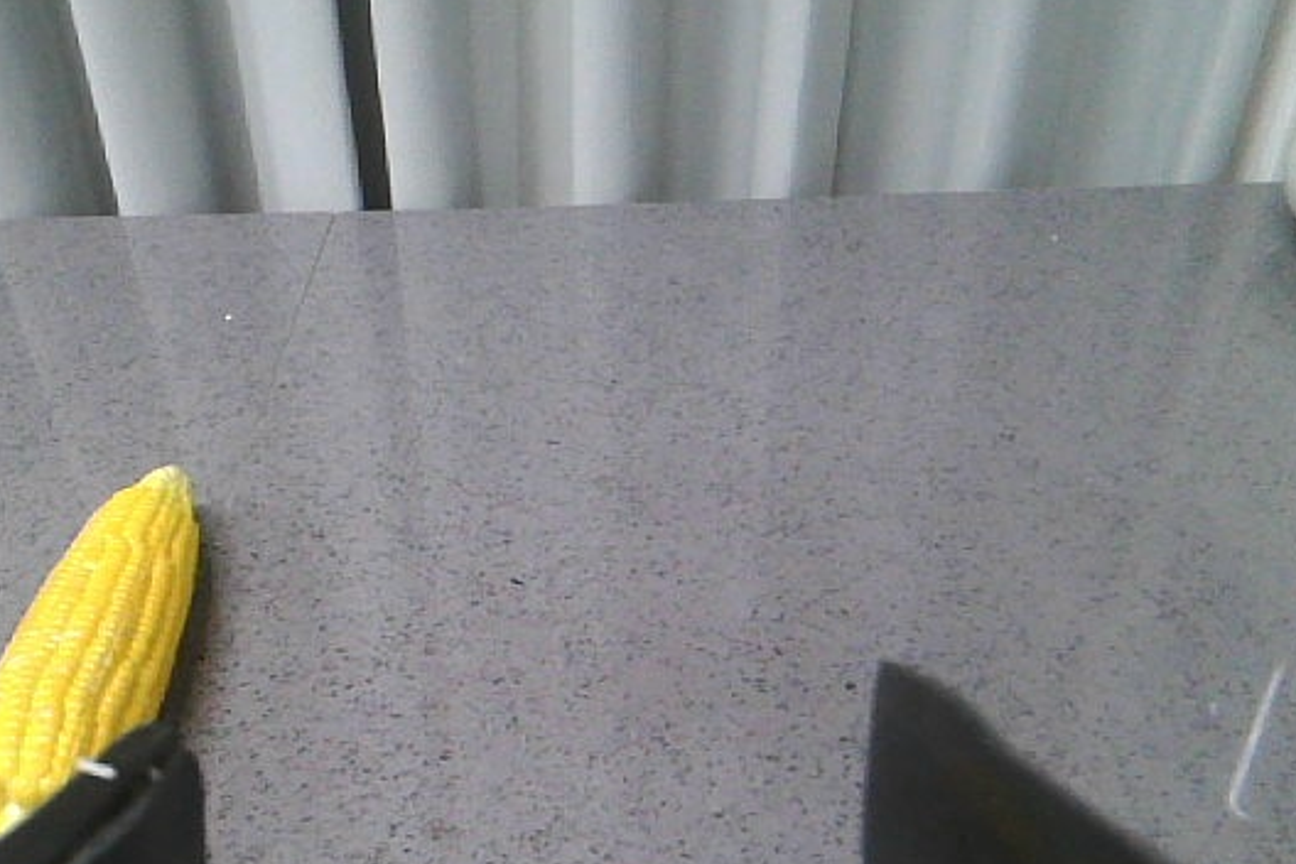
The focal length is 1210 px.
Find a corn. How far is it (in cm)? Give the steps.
Location: (79, 673)
Opposite edges: (18, 630), (159, 710)
Span in pixels = sqrt((159 - 18)^2 + (710 - 630)^2) = 162 px
Real span ≈ 4.9 cm
Distance from the camera = focal length * real span / span in pixels = 1210 * 4.9 / 162 = 36.6 cm
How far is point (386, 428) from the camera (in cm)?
54.8
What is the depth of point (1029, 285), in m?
0.638
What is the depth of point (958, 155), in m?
0.748
